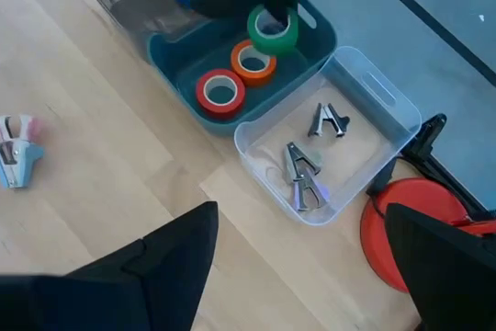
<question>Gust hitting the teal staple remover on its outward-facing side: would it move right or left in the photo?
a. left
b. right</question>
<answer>b</answer>
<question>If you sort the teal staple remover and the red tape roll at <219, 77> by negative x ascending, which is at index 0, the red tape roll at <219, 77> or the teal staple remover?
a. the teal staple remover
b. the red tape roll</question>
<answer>b</answer>
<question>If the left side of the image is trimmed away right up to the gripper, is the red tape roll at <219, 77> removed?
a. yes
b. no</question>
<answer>a</answer>
